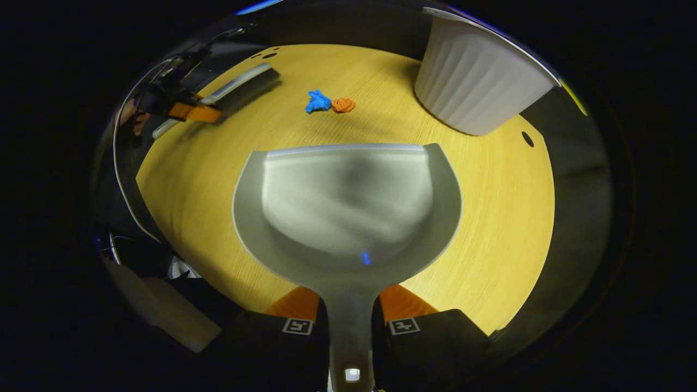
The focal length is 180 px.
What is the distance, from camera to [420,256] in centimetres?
13.2

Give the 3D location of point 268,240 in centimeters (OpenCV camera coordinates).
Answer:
(-7.9, 4.5, 15.1)

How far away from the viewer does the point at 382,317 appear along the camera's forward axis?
7.7 centimetres

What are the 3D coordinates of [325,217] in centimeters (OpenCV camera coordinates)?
(-2.4, 2.0, 17.4)

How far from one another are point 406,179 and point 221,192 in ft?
0.914

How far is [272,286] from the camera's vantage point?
198 mm

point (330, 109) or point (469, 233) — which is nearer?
point (469, 233)

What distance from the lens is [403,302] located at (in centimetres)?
9.0

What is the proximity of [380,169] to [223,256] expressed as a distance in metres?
0.267

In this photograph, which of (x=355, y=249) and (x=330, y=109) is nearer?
(x=355, y=249)

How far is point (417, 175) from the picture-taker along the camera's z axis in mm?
178

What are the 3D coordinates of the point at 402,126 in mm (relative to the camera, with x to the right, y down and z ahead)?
(91, -144, 264)

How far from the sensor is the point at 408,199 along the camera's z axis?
174mm

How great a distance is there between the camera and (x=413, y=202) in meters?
0.173

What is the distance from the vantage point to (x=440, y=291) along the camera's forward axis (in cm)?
19.2

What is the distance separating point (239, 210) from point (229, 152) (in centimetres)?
19.5

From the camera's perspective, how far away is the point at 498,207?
219mm

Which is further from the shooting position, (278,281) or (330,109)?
(330,109)

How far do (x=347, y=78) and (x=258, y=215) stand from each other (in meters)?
0.364

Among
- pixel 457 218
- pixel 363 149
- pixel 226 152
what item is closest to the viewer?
pixel 457 218

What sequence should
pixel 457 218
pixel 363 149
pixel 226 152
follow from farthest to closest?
pixel 226 152, pixel 363 149, pixel 457 218

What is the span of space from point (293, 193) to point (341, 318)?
14.3cm

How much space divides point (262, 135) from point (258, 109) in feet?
0.303
